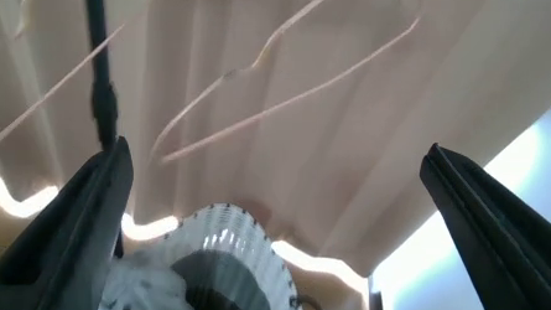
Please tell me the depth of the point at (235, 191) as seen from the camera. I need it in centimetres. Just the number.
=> 113
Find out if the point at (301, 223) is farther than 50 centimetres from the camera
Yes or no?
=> Yes.
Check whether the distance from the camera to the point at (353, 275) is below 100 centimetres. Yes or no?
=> No.
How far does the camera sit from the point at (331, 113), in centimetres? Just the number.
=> 92
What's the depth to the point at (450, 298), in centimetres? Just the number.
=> 95
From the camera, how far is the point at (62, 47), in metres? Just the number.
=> 0.74
